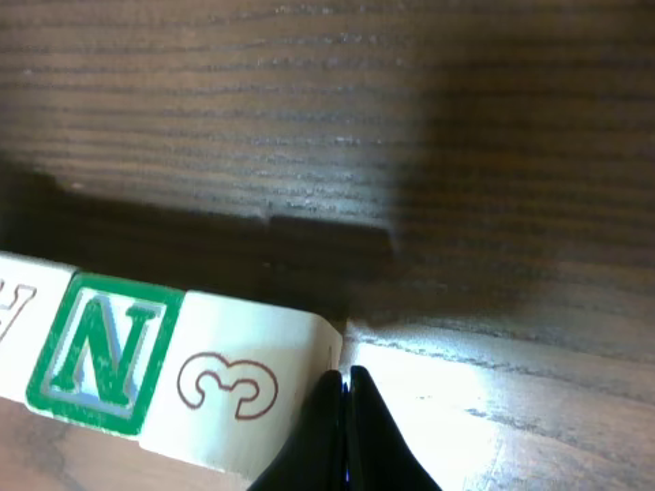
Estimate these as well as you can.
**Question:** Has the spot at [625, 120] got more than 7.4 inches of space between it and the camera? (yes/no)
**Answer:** No.

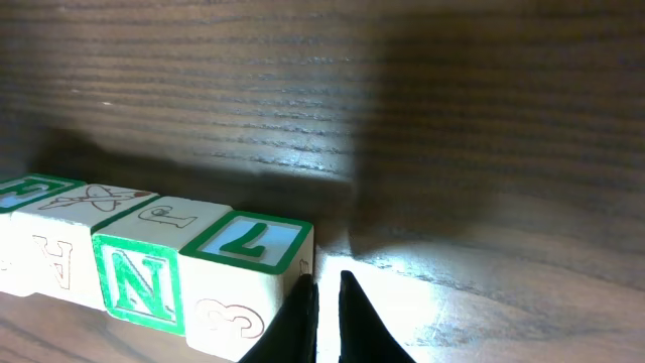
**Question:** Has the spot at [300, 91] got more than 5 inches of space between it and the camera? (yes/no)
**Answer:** No.

